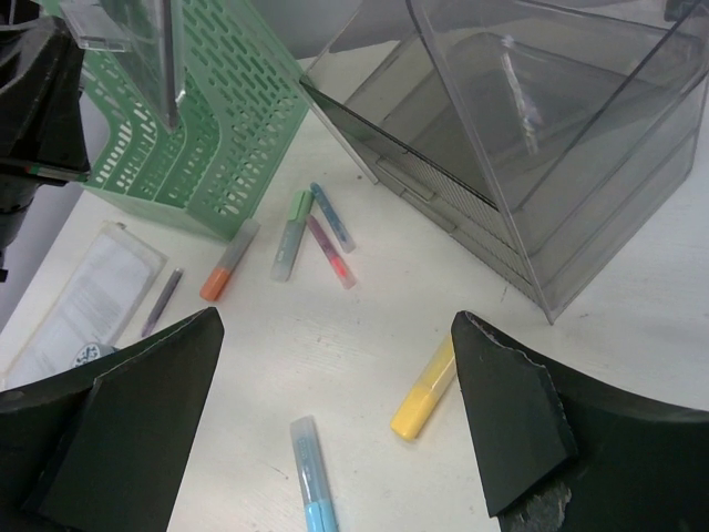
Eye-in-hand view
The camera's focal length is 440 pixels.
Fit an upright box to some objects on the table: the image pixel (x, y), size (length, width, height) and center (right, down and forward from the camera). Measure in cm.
1. green marker: [301, 202], [11.4, 2.1, 1.5], [-7.3, -3.7, 51.9] cm

